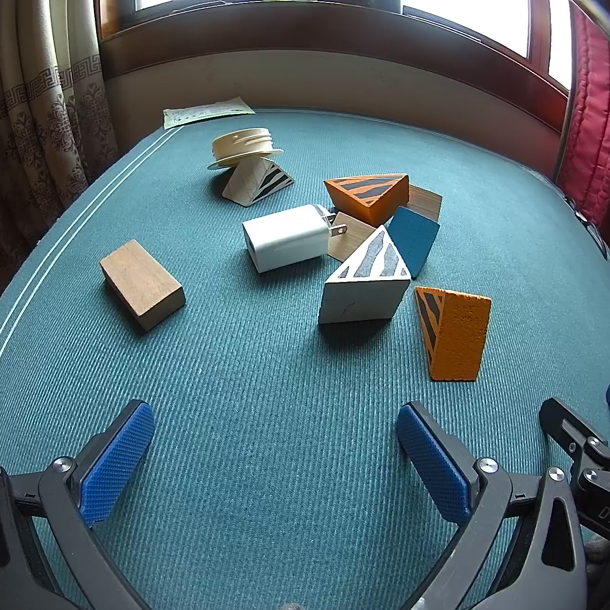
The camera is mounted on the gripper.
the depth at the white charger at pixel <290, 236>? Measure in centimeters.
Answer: 14.7 cm
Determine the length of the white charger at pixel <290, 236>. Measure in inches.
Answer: 1.8 in
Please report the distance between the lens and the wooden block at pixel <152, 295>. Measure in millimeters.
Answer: 133 mm
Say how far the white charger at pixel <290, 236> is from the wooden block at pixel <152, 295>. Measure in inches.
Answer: 3.0 in
